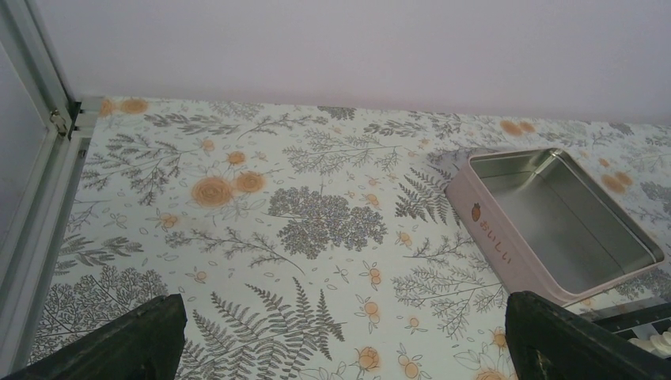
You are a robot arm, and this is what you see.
**How far away from the viewer does the point at [79, 73] sit?**
15.5 inches

**Let me know the depth of the point at [312, 164].**
16.4 inches

**the depth at the point at [528, 74]?**
21.4 inches

**What's the depth of the point at [436, 21] in this frame?**
17.3 inches

**How far into the scene is the point at [96, 251], counting from the camera?**
11.4 inches

